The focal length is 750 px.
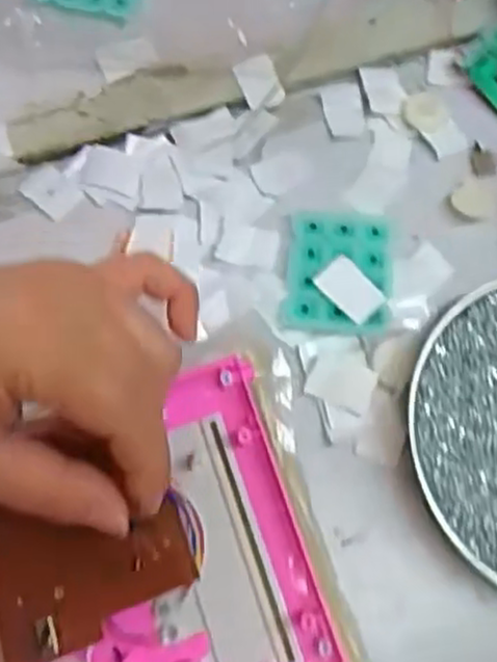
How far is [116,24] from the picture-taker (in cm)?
38.8

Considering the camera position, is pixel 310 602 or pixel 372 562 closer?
pixel 310 602

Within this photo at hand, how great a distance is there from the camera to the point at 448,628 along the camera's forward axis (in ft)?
1.069

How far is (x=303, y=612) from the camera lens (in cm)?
29.3

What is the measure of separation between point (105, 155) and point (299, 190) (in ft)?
0.328

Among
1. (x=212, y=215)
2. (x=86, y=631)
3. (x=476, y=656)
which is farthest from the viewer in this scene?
(x=212, y=215)

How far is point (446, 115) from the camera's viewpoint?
1.247 feet

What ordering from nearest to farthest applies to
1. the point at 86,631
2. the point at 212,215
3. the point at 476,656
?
the point at 86,631 < the point at 476,656 < the point at 212,215

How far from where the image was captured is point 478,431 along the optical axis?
32.9 centimetres

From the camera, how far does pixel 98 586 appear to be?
294mm

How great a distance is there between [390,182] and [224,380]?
13.9 cm

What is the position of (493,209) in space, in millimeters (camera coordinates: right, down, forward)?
(123, -61, 369)

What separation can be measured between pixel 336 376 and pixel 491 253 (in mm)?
99

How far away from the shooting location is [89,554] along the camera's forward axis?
29.7cm

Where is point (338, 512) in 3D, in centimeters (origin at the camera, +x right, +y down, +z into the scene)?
(3.9, 7.7, 33.7)

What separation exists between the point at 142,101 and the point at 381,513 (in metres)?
0.231

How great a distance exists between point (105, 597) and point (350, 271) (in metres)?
0.170

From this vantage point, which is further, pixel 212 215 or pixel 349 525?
pixel 212 215

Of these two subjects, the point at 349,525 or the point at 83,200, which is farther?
the point at 83,200

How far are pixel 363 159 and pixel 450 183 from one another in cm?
4.6

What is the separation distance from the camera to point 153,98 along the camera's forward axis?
380 millimetres

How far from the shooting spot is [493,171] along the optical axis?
0.373 m

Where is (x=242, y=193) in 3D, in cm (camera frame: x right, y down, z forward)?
(-0.3, -6.9, 37.2)
